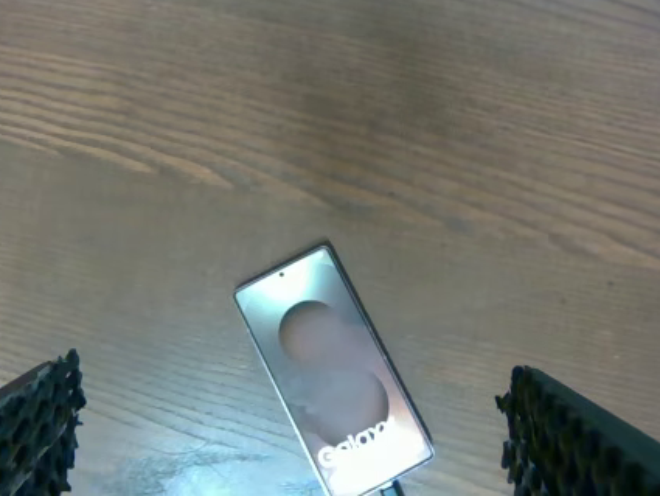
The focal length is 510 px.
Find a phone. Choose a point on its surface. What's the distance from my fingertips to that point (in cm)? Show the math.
Where the fingertips would meet: at (298, 395), depth ≈ 9.5 cm
Phone: at (359, 428), depth ≈ 34.9 cm
Forward = object depth − fingertip depth = 34.9 − 9.5 = 25.4 cm
Right of the fingertips ≈ 4.0 cm
Down from the fingertips ≈ 11.3 cm
Straight-line distance = √(forward² + right² + down²) = √(25.4² + 4.0² + 11.3²) = 28.1 cm
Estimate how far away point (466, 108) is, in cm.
39.7
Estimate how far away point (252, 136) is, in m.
0.392
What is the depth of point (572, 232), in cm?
37.9
